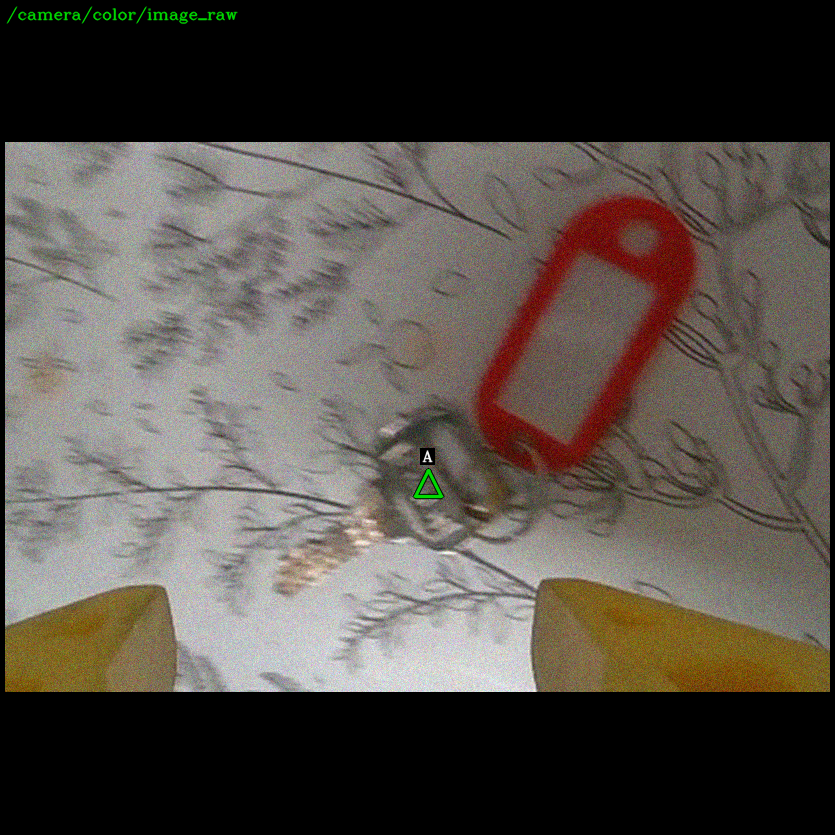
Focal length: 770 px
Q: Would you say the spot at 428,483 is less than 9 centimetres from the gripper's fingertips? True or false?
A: true
